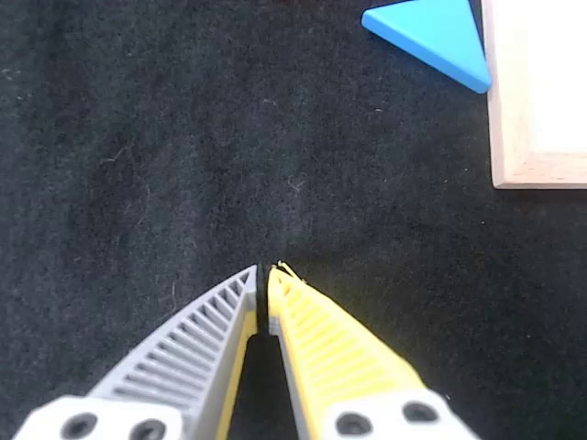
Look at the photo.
Q1. Measure how far the spot at (334, 278) and the spot at (477, 215) are from each other. (Unit: centimeters) A rough figure will do. Answer in JSON.
A1. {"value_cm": 5}

Q2. Measure how far the spot at (74, 60) and the spot at (464, 321) are from each other. (Unit: centimeters) A rough figure will do. Answer in JSON.
A2. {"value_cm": 16}

Q3. Measure how far the spot at (409, 273) and the spot at (372, 86) are from each other. (Unit: centimeters) A rough figure will do. Answer in JSON.
A3. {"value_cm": 6}

Q4. Which is nearer to us in this shot, the spot at (377, 375) or the spot at (74, 60)? Answer in JSON.
A4. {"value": "spot at (377, 375)"}

Q5. Give the depth of the spot at (477, 215) relative to the camera. (Unit: centimeters) A rough figure will do. Answer in JSON.
A5. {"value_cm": 13}

Q6. At what distance from the camera does the spot at (409, 273) appear in centimeters? A rough figure will do. Answer in JSON.
A6. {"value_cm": 13}

